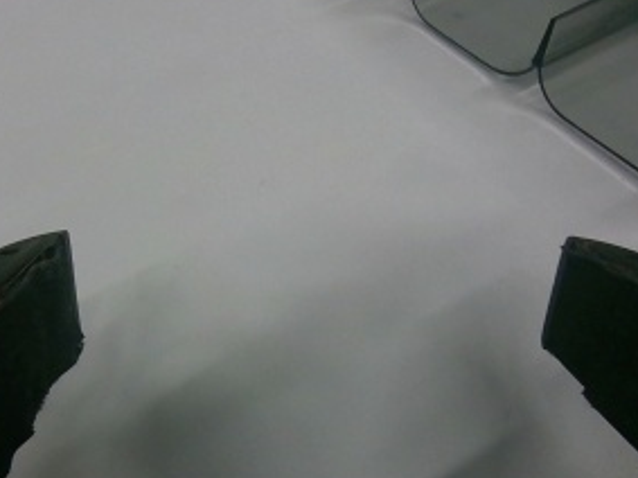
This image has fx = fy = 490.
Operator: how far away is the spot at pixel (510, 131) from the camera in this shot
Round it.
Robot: Roughly 16cm.
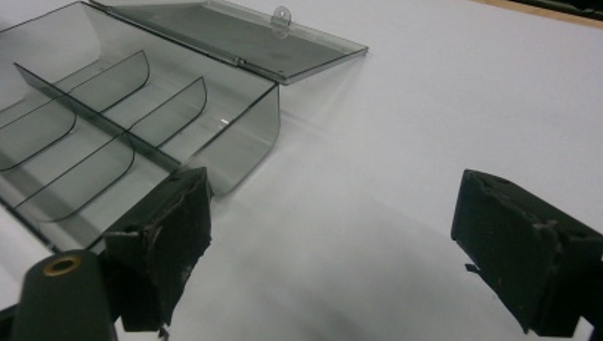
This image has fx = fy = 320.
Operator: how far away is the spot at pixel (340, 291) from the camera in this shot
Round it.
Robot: Roughly 15cm.
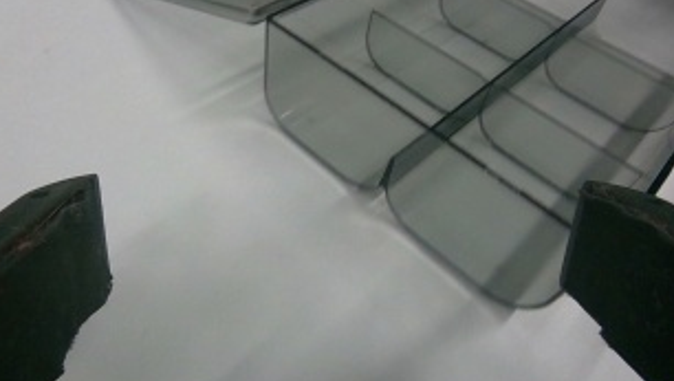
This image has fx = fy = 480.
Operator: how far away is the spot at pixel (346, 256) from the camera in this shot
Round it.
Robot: Roughly 16cm.
